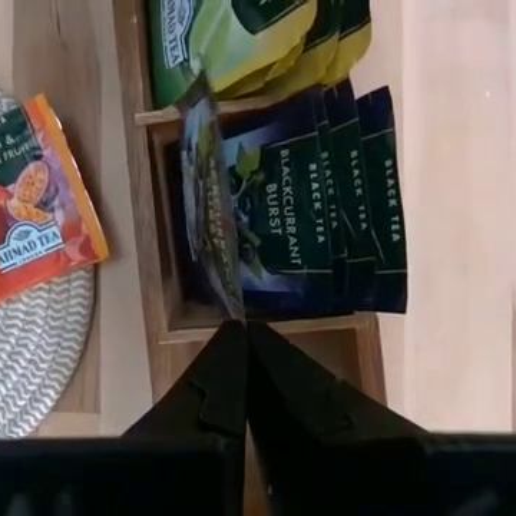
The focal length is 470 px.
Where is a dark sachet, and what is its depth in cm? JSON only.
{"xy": [374, 105], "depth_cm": 13.7}
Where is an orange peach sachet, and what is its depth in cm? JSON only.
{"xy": [2, 171], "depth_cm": 20.6}
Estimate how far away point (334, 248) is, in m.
0.139
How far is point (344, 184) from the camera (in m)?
0.140
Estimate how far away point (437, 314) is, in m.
0.196
